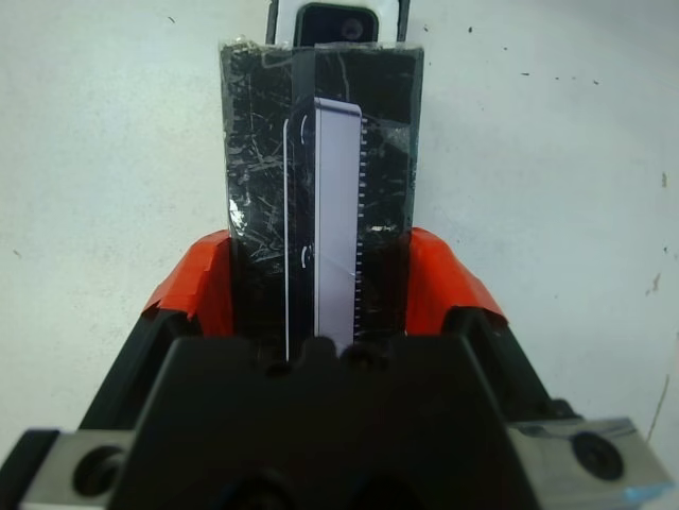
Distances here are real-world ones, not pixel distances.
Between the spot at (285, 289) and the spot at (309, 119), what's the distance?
5.3 centimeters
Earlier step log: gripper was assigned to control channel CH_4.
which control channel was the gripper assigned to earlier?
CH_4
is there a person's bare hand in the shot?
no, none visible
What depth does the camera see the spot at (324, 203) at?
10.0 centimeters
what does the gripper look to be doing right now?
gripping a dark, flat-faced item
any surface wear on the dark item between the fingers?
scratches and scuffs
